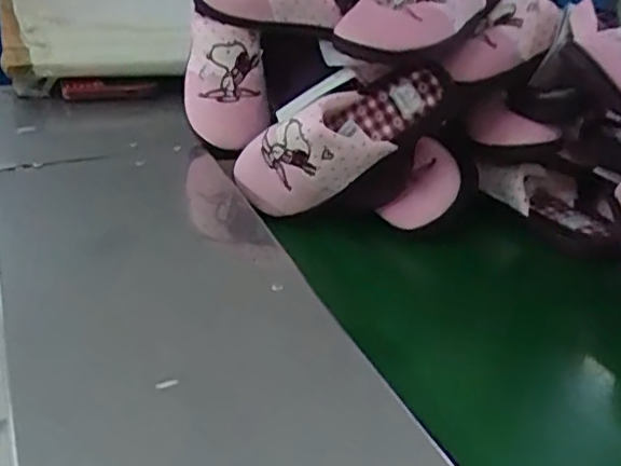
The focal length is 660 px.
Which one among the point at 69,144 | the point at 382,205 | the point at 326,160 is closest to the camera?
the point at 326,160

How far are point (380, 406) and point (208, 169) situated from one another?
39.9 cm

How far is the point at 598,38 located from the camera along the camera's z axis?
0.697 metres

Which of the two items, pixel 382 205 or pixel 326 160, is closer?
pixel 326 160

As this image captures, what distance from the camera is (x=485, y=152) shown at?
2.542 feet

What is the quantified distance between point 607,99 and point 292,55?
0.349 metres

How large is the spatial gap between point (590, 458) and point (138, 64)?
2.474 ft

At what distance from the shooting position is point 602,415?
0.684 metres

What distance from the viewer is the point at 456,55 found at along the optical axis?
0.689m

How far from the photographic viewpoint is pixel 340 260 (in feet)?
2.398

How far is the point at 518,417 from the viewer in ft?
2.398

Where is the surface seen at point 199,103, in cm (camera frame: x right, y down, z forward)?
(-12.9, -15.2, 76.8)

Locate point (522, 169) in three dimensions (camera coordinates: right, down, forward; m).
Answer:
(0.244, -0.073, 0.757)

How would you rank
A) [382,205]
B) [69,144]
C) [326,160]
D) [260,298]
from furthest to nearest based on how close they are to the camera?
1. [69,144]
2. [382,205]
3. [326,160]
4. [260,298]

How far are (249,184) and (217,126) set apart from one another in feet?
0.283

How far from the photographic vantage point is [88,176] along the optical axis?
0.724m

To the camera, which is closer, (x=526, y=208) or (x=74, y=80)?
(x=526, y=208)

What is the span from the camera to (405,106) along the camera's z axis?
702mm

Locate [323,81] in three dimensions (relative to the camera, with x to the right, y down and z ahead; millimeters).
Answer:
(15, -168, 730)

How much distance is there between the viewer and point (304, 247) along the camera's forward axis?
72.3 centimetres

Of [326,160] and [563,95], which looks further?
[563,95]

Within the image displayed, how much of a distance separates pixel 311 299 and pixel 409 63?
0.278 meters

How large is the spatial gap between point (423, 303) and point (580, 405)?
19.4 centimetres
